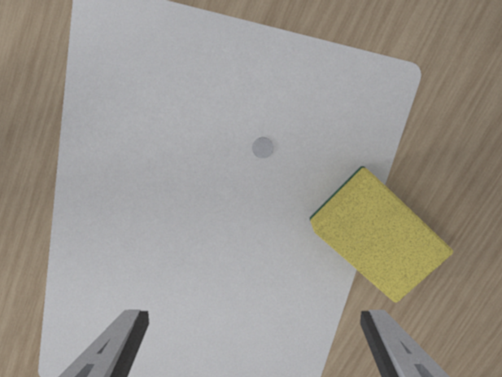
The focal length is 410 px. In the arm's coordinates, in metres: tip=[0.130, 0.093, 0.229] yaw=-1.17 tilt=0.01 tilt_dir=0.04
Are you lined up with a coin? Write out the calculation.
Coin: at (262, 147)
Going straight down, the gripper lands at: (253, 148)
Gap right in the picture ≈ 0.007 m
Gap up in the picture ≈ 0.000 m
Picture right, in the arm's axes = (cos(yaw), sin(yaw)) = (cos(-1.17), sin(-1.17)) = (0.390, -0.921)
Picture up, in the arm's axes = (-sin(yaw), cos(yaw)) = (0.921, 0.390)
Move = gap right × picture right + gap up × picture up = 0.007 × (0.390, -0.921) + 0.000 × (0.921, 0.390) = (0.003, -0.006) m
Target = tip + move = (0.130, 0.093) + (0.003, -0.006) = (0.133, 0.087) m
Distance to move = √(0.003² + (-0.006)²) = 0.007 m
Lined up (within 0.02 m)? 0.007 < 0.02, so yes
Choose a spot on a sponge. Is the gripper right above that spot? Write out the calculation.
Sponge: at (379, 235)
Going straight down, the gripper lands at: (253, 148)
Gap right in the picture ≈ 0.106 m
Gap up in the picture ≈ -0.068 m
Picture right, in the arm's axes = (cos(yaw), sin(yaw)) = (cos(-1.17), sin(-1.17)) = (0.390, -0.921)
Picture up, in the arm's axes = (-sin(yaw), cos(yaw)) = (0.921, 0.390)
Move = gap right × picture right + gap up × picture up = 0.106 × (0.390, -0.921) + (-0.068) × (0.921, 0.390) = (-0.021, -0.124) m
Target = tip + move = (0.130, 0.093) + (-0.021, -0.124) = (0.109, -0.031) m
Distance to move = √((-0.021)² + (-0.124)²) = 0.126 m
Lined up (within 0.02 m)? 0.126 ≥ 0.02, so no
